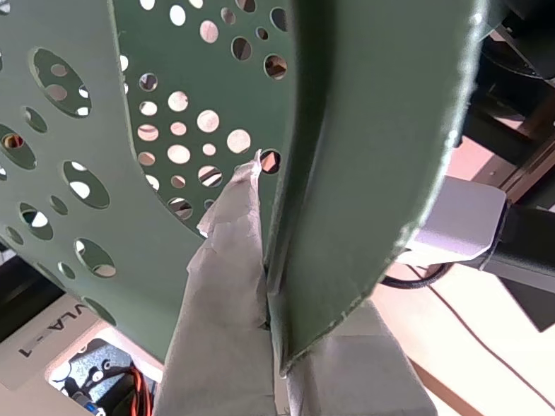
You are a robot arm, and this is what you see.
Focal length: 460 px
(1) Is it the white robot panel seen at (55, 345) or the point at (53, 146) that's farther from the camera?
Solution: the white robot panel seen at (55, 345)
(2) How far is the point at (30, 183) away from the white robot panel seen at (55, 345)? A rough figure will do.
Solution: about 20cm
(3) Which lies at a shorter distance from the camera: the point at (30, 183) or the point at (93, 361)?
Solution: the point at (30, 183)
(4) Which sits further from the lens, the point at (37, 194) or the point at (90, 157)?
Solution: the point at (37, 194)
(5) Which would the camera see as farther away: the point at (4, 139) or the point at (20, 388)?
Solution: the point at (20, 388)
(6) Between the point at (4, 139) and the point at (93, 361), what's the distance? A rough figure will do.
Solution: about 27cm
